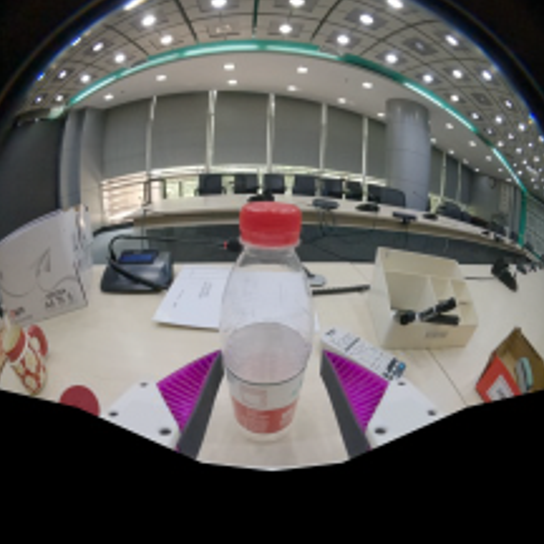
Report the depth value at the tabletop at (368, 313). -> Its depth is about 1.3 ft.
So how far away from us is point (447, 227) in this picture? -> That's 5.5 ft.
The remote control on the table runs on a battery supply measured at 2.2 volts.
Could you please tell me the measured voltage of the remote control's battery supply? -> The remote control's battery supply was measured at 2.2 volts.
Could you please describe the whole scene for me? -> A clear plastic bottle with a red cap stands on a light tabletop between two gripper fingers with magenta ridged pads. Around it are papers, a black desk device with a small screen, a remote control, a cream organizer holding dark objects and an open cardboard box. Behind it is a large meeting room with long tables, dark chairs, window blinds and many ceiling lights.
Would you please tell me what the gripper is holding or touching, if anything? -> The gripper does not appear to be holding anything, though its open fingers are on either side of a clear plastic bottle.
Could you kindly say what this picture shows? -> It shows a wide-angle view of a gripper reaching toward a partly filled, red-capped plastic bottle on a table in a meeting room.
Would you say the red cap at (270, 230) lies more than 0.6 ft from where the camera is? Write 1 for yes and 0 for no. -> 0
